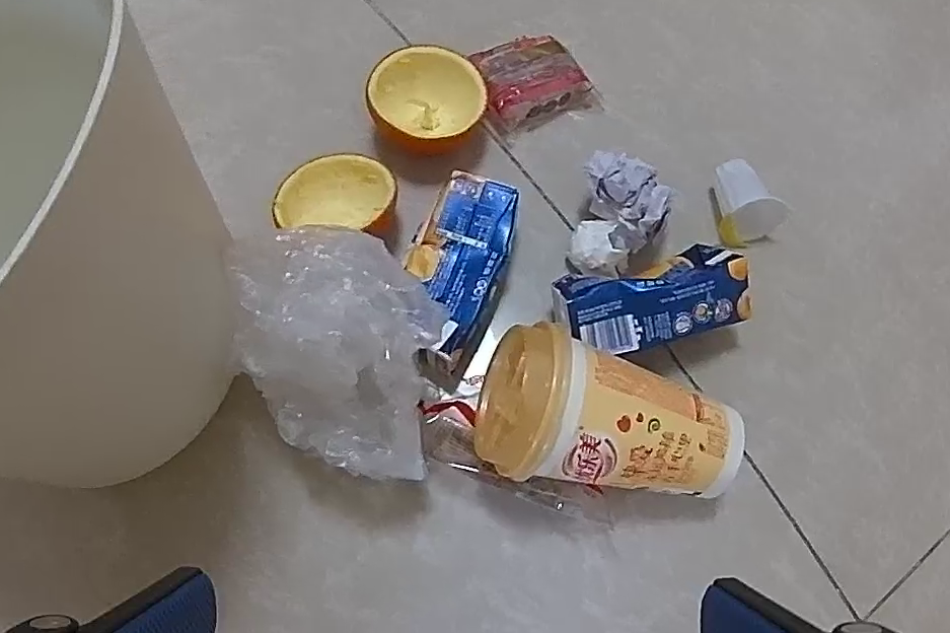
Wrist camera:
To centre the small white cup at 748,211 in view, should the wrist camera pan left or right?
Answer:
Right
Which would be the incorrect pick if the instruction was 'take the one on the left in this view', the yellow cup at 574,412 or the small white cup at 748,211?
Answer:
The small white cup
